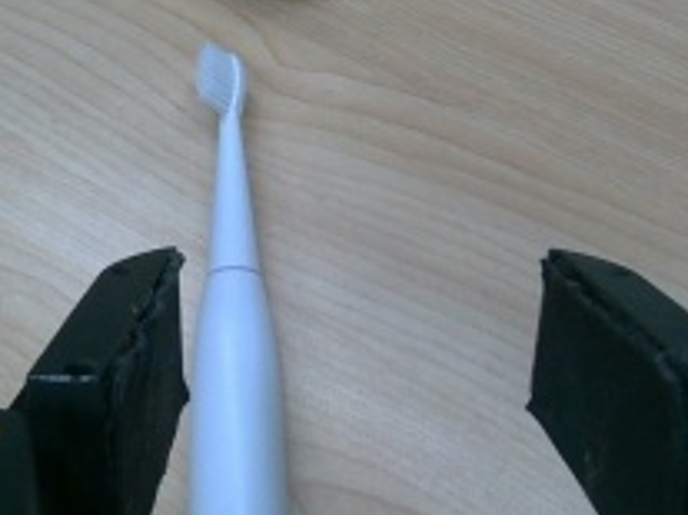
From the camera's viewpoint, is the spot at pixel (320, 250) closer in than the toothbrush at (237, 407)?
no
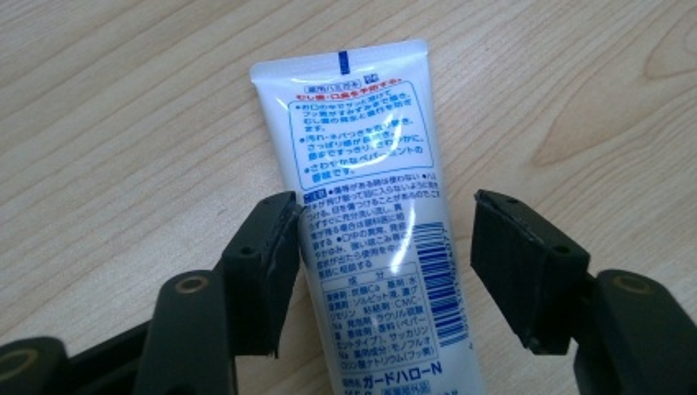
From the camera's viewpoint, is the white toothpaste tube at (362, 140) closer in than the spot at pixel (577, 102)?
yes
